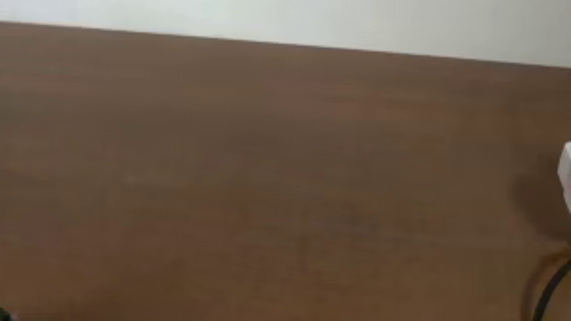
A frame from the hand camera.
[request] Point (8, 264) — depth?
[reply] Approx. 35.5 centimeters.
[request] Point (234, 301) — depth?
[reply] Approx. 33.3 centimeters.
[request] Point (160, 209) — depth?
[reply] Approx. 39.9 centimeters.
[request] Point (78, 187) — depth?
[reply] Approx. 41.7 centimeters.
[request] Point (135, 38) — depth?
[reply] Approx. 62.8 centimeters.
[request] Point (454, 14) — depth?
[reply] Approx. 58.2 centimeters.
